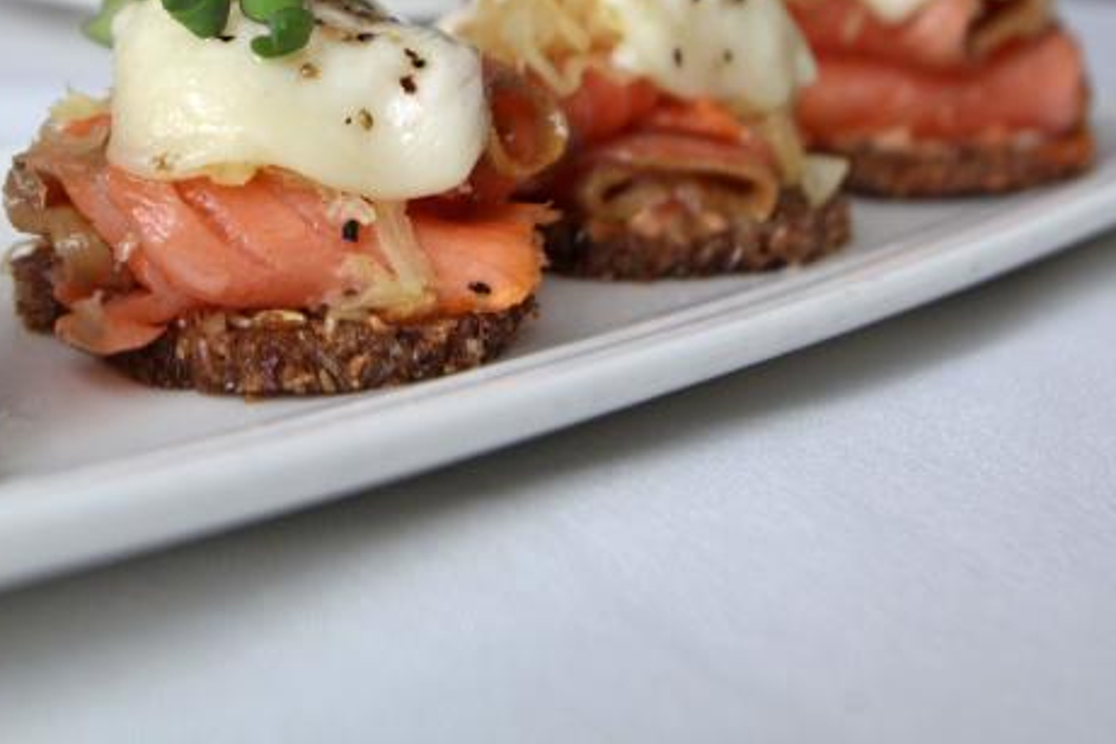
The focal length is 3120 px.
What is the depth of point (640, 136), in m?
0.361
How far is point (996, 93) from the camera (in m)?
0.400
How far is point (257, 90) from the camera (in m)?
0.309
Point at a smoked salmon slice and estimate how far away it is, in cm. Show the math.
Location: (265, 248)
Opposite edges: (27, 161), (541, 258)
Apparent span = √((541 − 27)² + (258 − 161)²) = 523 px
Physical span ≈ 5.2 cm
Depth = focal length × physical span / apparent span = 3120 × 5.2 / 523 = 31.0 cm
